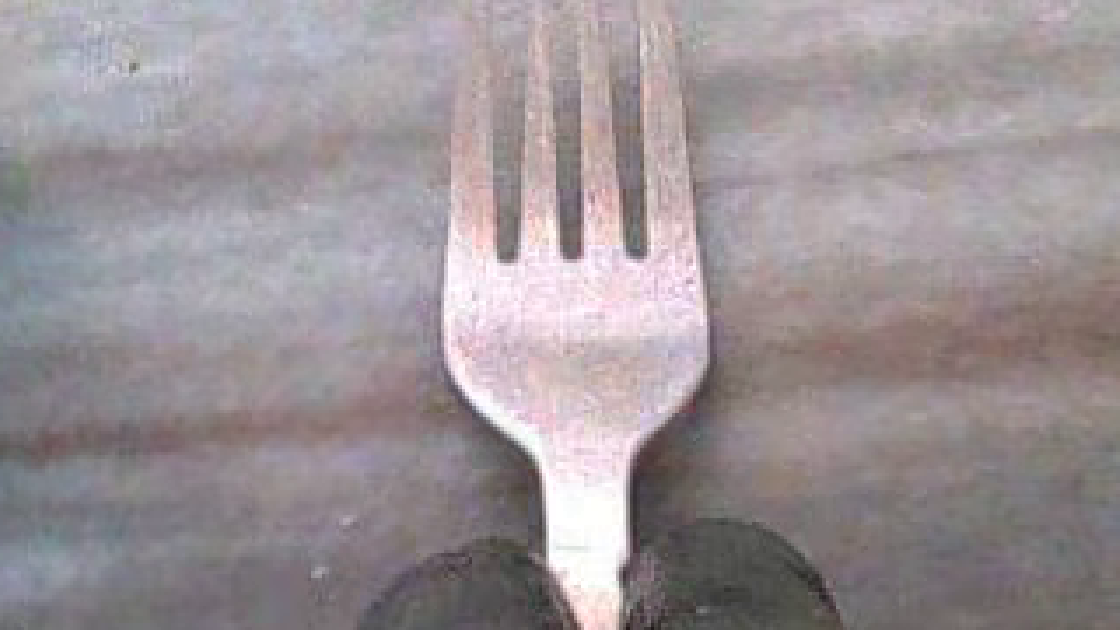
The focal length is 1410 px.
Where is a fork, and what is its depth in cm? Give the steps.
Location: (579, 351)
Edge pixels: (446, 332), (708, 332)
Size in the image = 708 - 446 = 262 px
Real size ≈ 2.3 cm
Distance = focal length · real size / size in the image = 1410 · 2.3 / 262 = 12.4 cm
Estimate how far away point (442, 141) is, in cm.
13.8
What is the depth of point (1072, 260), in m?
0.115
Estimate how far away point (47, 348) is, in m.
0.139
